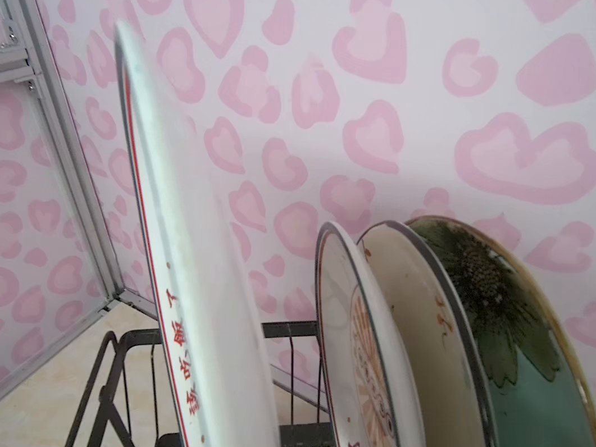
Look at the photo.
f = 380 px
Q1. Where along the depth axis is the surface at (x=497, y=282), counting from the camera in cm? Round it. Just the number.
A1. 16

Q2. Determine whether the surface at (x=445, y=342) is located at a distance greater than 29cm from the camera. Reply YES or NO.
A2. NO

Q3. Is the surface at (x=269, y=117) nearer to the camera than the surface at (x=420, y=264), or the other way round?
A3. surface at (x=420, y=264)

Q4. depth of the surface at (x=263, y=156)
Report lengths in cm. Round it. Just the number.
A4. 44

